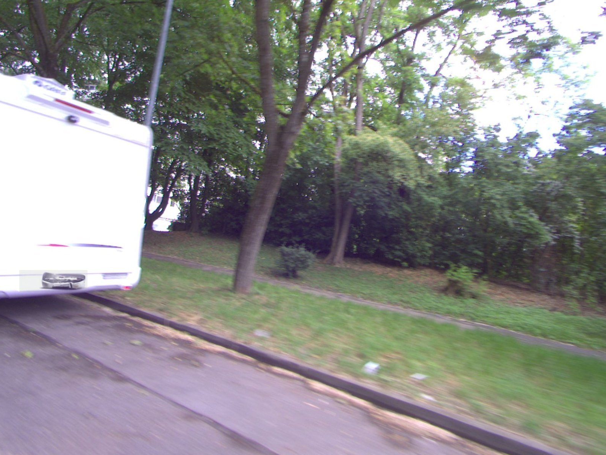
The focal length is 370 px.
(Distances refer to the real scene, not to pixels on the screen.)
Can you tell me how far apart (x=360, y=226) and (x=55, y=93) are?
1313cm

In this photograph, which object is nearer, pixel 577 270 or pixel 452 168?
pixel 577 270

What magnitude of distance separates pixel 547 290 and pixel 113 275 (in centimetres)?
1304

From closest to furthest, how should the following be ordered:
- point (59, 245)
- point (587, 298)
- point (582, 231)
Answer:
point (59, 245) → point (587, 298) → point (582, 231)

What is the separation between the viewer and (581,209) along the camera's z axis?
13.5 m

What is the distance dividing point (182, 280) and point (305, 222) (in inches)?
400

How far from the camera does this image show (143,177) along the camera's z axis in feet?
18.7

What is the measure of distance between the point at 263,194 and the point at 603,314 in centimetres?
1059

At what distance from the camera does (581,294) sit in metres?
11.7

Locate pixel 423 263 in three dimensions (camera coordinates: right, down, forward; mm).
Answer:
(4676, 1336, 14306)

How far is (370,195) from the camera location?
13.5 meters

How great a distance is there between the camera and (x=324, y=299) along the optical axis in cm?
896

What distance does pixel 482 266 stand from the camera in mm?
13516

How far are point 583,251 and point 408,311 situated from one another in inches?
366

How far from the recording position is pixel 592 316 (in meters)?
10.4

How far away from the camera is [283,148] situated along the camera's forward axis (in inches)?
276

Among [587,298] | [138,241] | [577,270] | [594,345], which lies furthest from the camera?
[577,270]

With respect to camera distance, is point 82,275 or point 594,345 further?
point 594,345

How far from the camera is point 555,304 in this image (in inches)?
447

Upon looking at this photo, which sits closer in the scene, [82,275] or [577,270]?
[82,275]

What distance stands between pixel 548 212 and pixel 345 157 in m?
7.31

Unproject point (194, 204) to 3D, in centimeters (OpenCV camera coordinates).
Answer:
(-638, -131, 2250)

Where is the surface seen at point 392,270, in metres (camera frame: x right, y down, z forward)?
(3.61, 1.68, 14.81)
